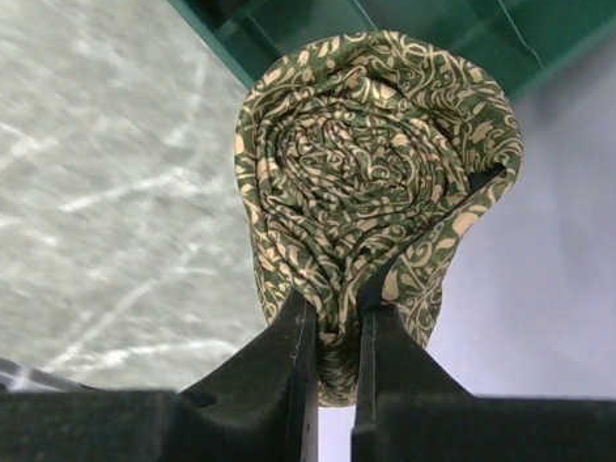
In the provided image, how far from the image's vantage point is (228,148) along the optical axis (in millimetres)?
376

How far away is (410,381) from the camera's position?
81mm

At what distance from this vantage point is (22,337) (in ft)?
1.435

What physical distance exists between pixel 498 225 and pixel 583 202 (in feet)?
0.205

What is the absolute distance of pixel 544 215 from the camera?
1.012 feet

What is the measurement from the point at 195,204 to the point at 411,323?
11.35 inches

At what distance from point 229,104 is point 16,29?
0.397 ft

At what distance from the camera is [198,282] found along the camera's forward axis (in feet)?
1.405

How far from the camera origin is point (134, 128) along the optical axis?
364 millimetres

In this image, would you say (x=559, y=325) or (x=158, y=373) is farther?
(x=158, y=373)

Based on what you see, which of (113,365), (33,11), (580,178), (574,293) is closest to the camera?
(574,293)

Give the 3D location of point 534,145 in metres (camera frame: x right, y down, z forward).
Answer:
(0.143, -0.054, 0.344)

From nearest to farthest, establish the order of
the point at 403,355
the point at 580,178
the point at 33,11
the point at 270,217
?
the point at 403,355
the point at 270,217
the point at 580,178
the point at 33,11

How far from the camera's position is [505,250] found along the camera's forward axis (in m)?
0.324

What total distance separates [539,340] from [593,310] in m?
0.032

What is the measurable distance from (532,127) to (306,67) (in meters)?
0.253

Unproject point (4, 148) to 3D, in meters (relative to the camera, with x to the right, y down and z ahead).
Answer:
(-0.183, -0.050, 0.363)

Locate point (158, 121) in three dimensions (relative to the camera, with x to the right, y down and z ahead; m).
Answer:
(-0.091, -0.068, 0.363)

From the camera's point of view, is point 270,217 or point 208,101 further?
point 208,101

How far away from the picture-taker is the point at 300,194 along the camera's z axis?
5.37 inches

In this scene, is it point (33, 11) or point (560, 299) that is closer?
point (560, 299)

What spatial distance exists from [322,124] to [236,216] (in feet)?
0.877

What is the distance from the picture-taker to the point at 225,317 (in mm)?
447
